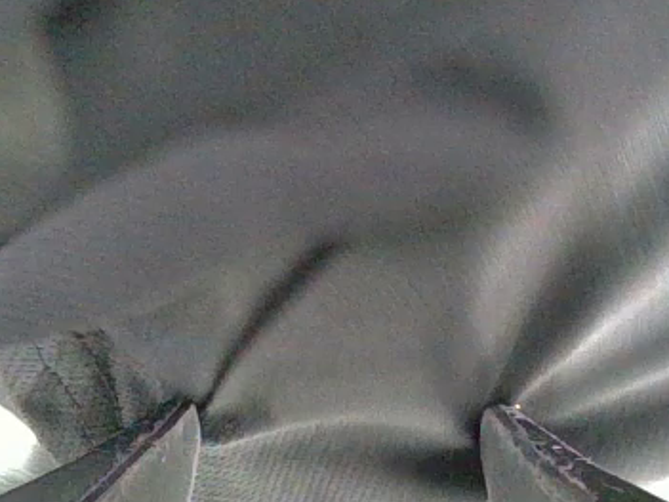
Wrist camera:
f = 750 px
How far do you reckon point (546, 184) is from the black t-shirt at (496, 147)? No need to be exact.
1 cm
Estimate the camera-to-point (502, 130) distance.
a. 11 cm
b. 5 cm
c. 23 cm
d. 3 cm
a.
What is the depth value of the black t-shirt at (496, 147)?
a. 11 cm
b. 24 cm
a.
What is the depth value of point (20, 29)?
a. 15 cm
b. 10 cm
b.
